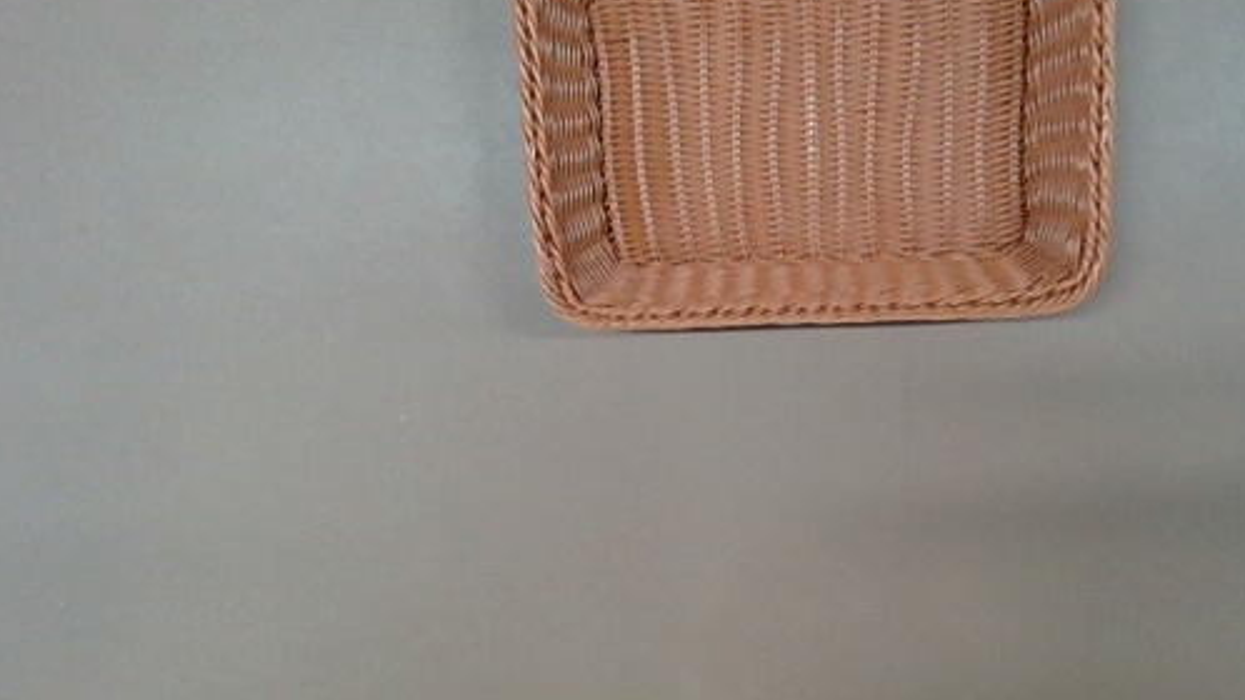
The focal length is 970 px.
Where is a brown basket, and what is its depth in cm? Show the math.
Location: (821, 103)
Edges: (523, 118), (1110, 92)
Size in the image = √((1110 − 523)² + (118 − 92)²) = 588 px
Real size ≈ 34.3 cm
Distance = focal length × real size ÷ size in the image = 970 × 34.3 ÷ 588 = 56.6 cm
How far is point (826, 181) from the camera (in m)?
0.629
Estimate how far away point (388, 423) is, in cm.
67.5
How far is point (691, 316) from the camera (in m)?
0.596
